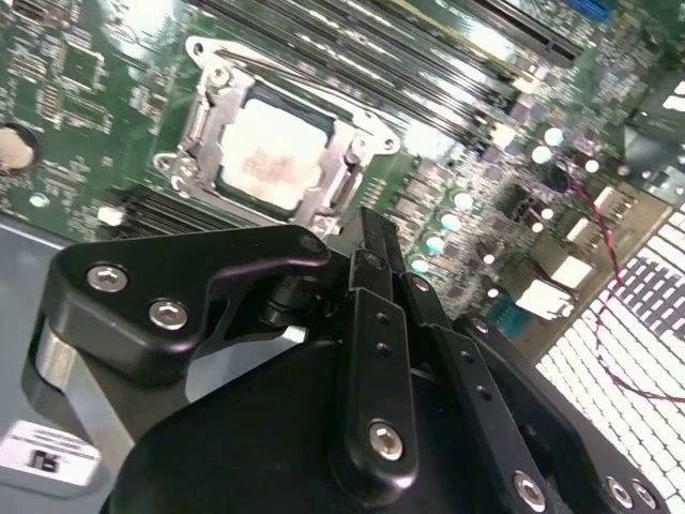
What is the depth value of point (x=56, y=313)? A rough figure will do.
66 millimeters

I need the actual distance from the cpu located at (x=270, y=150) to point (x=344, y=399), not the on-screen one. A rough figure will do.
152 millimeters

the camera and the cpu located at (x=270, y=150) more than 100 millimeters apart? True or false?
true

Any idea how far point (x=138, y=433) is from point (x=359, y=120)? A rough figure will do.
168 millimeters

